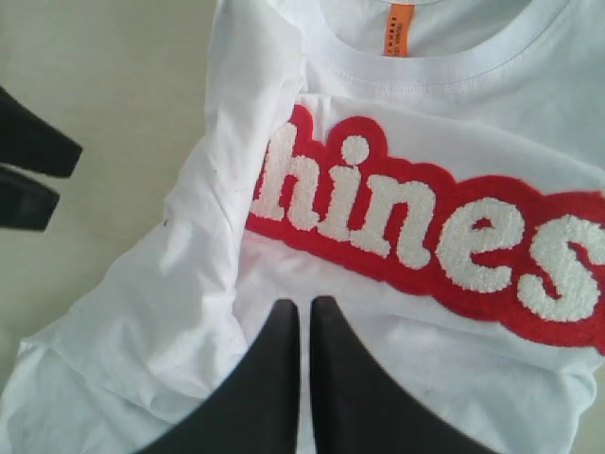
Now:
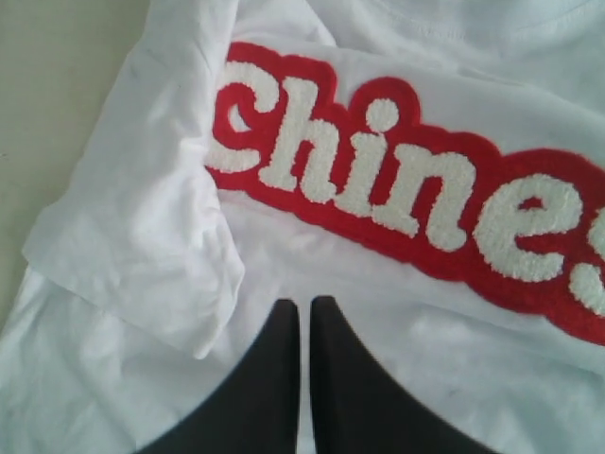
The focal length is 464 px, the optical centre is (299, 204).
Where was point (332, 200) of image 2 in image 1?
[316, 227]
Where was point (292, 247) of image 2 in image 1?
[282, 270]
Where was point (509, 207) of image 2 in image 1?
[465, 227]
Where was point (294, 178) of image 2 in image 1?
[282, 208]
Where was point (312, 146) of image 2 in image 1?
[296, 179]
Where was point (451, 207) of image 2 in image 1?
[417, 229]
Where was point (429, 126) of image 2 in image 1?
[395, 158]
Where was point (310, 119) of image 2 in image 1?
[293, 156]
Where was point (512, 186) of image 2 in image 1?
[466, 209]
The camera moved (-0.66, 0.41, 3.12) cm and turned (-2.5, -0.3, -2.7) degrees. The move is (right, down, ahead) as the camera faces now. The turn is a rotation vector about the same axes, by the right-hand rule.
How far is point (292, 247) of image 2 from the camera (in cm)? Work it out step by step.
In image 1: (282, 270)
Lens distortion: small
Without the rotation = (282, 270) rotated by (2.5, 0.3, 2.7) degrees = (282, 249)
Shift in x = 282 - 292 = -10 px
Pixels from centre = 282 - 299 = -17 px
Depth = (focal length * move right - pixels from centre * move ahead) / shift = (464 * (-0.66) - (-17) * 3.12) / (-10) = (-306.24 - (-53.04)) / (-10) = -253.2 / (-10) = 25.3 cm
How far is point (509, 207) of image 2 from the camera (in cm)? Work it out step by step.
In image 1: (465, 227)
Lens distortion: small
Without the rotation = (465, 227) rotated by (2.5, 0.3, 2.7) degrees = (467, 215)
Shift in x = 467 - 509 = -42 px
Pixels from centre = 467 - 299 = 168 px
Depth = (focal length * move right - pixels from centre * move ahead) / shift = (464 * (-0.66) - 168 * 3.12) / (-42) = (-306.24 - 524.16) / (-42) = -830.4 / (-42) = 19.8 cm
